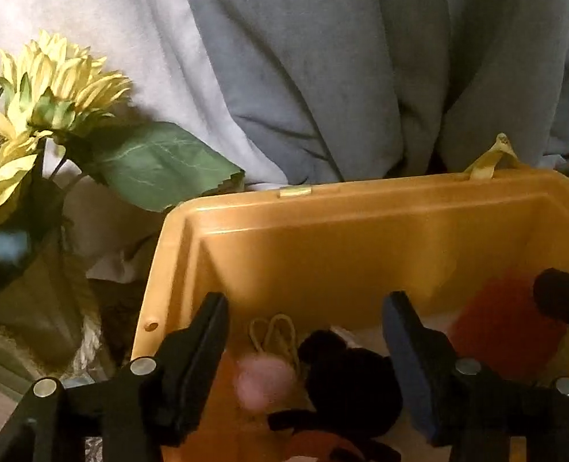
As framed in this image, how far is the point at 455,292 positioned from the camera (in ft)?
0.89

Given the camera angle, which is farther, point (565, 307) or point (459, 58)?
point (459, 58)

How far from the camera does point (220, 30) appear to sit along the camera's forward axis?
0.27 metres

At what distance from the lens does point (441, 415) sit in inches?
2.55

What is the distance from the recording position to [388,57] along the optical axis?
0.762 feet

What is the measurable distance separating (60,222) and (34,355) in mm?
80

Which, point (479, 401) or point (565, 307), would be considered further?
point (565, 307)

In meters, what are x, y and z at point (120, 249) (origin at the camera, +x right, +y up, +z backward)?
(-0.175, -0.021, -0.349)

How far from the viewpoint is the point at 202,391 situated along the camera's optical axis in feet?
0.26

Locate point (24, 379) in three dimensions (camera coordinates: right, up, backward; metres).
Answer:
(-0.163, -0.095, -0.162)

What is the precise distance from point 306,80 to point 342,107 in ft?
0.12

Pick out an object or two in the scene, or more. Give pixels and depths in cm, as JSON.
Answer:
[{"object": "yellow bin", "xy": [367, 215], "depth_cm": 21.7}, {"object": "black plush toy", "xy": [353, 379], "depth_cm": 20.3}, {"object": "pink egg sponge", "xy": [265, 380], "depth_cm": 20.6}]

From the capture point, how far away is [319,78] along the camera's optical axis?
24.3 cm

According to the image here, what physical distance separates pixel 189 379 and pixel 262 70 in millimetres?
276

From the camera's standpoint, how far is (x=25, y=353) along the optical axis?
14.9 centimetres

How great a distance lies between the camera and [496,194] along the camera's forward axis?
219 millimetres

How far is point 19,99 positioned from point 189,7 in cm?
20.3

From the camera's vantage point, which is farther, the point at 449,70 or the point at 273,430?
the point at 449,70
